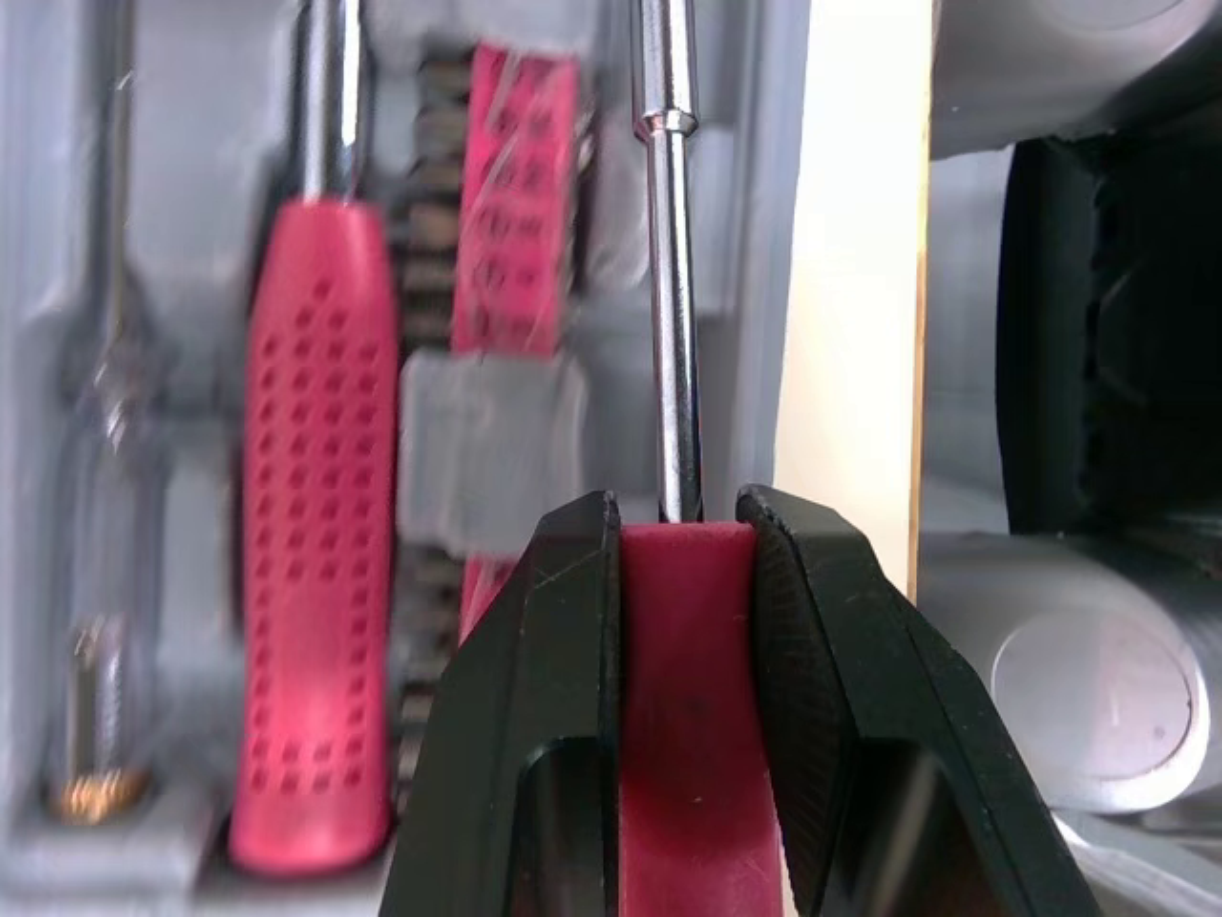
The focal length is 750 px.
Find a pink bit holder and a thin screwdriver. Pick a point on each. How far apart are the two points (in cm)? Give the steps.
Pink bit holder: pixel (520, 191), depth: about 11.7 cm
Thin screwdriver: pixel (667, 344), depth: about 10.3 cm
Offset across the image: about 3.5 cm
Depth offset = 11.7 - 10.3 = 1.4 cm
Straight-line distance = sqrt(offset across the image^2 + depth offset^2) = sqrt(3.5^2 + 1.4^2) = 3.8 cm
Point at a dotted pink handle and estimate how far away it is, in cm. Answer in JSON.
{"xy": [308, 518], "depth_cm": 11.3}
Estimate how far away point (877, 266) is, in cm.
14.8
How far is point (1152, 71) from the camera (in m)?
0.238
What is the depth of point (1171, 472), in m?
0.249
